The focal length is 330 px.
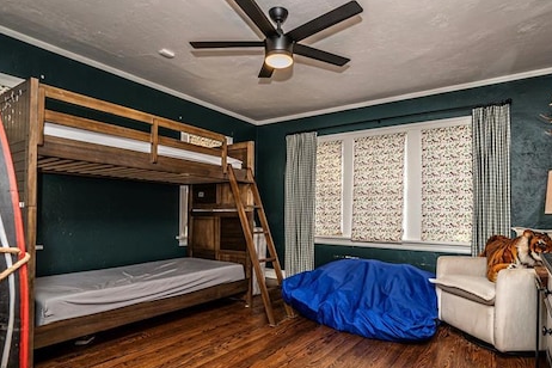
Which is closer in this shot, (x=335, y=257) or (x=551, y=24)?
(x=551, y=24)

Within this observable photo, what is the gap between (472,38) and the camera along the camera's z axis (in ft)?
9.64

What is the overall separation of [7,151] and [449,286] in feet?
10.1

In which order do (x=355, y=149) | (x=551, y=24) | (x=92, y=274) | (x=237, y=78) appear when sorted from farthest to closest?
1. (x=355, y=149)
2. (x=237, y=78)
3. (x=92, y=274)
4. (x=551, y=24)

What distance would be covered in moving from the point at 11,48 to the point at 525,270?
4.63 meters

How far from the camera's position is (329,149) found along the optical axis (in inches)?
199

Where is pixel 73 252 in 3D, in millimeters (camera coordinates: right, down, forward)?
(-2033, 709, 3467)

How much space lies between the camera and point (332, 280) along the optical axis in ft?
10.7

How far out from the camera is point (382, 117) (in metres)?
4.51

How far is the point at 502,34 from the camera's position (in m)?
2.85

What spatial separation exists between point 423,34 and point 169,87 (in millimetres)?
3014

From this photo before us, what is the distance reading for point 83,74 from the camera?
367cm

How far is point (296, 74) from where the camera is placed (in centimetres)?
387

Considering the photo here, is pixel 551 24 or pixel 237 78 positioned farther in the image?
pixel 237 78

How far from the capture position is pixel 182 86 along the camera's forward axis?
4.36 m

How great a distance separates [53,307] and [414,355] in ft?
8.53

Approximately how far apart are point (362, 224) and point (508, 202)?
174 centimetres

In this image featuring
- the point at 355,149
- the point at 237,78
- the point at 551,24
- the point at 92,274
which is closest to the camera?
the point at 551,24

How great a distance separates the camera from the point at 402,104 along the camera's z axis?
14.4 feet

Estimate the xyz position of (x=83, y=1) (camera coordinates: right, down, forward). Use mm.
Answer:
(-1420, -1338, 2694)

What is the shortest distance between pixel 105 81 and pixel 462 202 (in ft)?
14.0

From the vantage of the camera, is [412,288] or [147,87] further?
[147,87]

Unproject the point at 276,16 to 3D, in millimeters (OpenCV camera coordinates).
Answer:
(16, -1193, 2504)
